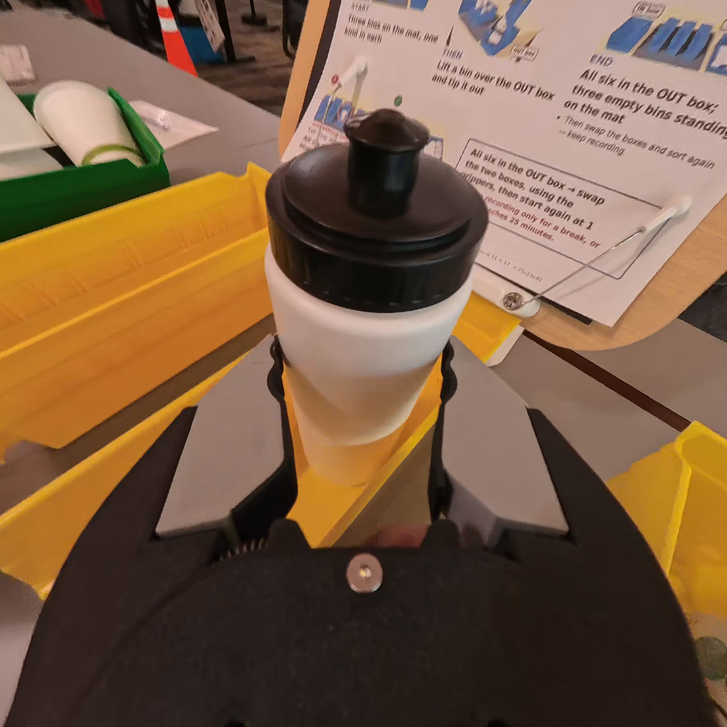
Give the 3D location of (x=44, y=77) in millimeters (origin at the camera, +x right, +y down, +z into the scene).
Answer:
(-704, -630, 672)

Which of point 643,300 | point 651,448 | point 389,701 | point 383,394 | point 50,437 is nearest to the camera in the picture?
point 389,701

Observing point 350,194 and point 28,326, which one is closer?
point 350,194

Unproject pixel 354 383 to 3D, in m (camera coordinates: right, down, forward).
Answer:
(-0.003, 0.007, 0.111)

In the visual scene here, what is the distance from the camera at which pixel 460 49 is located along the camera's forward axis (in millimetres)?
197

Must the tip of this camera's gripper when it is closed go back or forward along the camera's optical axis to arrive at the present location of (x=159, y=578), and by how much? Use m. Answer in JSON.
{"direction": "back", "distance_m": 0.100}

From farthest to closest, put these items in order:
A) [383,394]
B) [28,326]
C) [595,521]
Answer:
[28,326] → [383,394] → [595,521]

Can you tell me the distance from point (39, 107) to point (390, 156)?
1.672ft

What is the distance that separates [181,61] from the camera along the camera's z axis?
2.476 m

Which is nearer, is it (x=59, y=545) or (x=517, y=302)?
(x=59, y=545)

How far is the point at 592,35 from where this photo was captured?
0.540ft

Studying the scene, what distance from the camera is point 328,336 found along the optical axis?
9.2 centimetres

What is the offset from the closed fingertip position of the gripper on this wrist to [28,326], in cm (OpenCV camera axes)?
(-26.7, -1.5, 9.1)

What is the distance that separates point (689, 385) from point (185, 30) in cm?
479.5

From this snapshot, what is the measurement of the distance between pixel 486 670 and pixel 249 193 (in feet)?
1.259

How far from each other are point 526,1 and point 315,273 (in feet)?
0.766

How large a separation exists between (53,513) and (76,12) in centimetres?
600.6

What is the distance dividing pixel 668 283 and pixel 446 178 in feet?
0.559

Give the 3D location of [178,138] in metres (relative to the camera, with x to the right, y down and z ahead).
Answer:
(-0.336, -0.409, 0.555)

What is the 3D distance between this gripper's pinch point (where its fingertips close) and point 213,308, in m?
0.168

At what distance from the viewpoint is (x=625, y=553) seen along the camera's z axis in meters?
0.056

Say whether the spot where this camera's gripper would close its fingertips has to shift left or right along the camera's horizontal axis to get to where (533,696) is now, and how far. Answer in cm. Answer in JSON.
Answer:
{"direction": "right", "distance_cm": 2.2}

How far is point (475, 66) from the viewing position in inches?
7.65

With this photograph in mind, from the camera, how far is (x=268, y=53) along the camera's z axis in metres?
3.724

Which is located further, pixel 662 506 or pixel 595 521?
pixel 662 506

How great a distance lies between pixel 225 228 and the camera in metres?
0.325

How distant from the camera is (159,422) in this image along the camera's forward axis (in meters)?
0.153
